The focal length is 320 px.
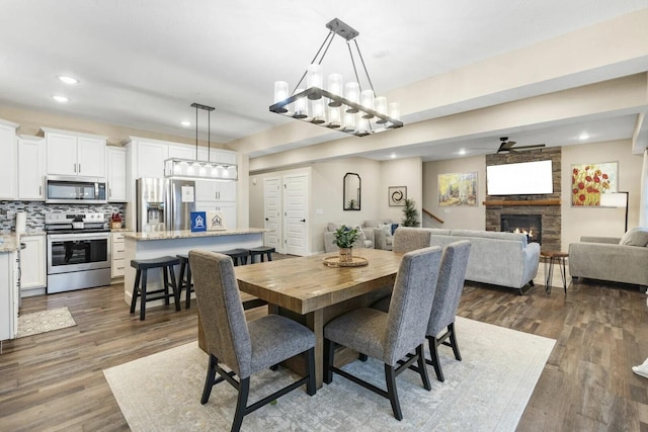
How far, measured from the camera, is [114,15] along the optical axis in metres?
2.41

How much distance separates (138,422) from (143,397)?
0.86 feet

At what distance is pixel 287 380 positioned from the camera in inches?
88.7

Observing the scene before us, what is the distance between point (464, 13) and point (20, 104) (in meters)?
5.76

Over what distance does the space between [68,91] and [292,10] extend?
3.40 m

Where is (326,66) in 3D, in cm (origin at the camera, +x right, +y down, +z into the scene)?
(3, -153, 324)

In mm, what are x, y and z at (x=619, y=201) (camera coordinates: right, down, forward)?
(5516, -265, 5910)

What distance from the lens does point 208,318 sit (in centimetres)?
179

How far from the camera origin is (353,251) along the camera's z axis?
3.53m

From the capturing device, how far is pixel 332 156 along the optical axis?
6.50m

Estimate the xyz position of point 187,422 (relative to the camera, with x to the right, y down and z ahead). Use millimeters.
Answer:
(-780, 1183, 1811)

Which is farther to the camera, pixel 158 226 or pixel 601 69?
pixel 158 226

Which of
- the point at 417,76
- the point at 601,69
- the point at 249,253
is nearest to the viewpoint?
the point at 601,69

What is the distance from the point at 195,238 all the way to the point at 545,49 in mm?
4390

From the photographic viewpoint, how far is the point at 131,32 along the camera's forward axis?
2645 millimetres

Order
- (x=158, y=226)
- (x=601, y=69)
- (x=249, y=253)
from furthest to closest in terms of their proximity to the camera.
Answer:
(x=158, y=226)
(x=249, y=253)
(x=601, y=69)

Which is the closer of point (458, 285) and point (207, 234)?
point (458, 285)

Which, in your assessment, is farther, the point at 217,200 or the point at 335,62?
the point at 217,200

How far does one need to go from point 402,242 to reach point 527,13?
2.20 metres

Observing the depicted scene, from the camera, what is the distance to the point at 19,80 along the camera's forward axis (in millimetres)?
3637

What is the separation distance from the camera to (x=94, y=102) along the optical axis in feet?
14.4

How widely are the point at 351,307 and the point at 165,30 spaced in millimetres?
2742

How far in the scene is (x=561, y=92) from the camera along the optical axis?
12.6 feet
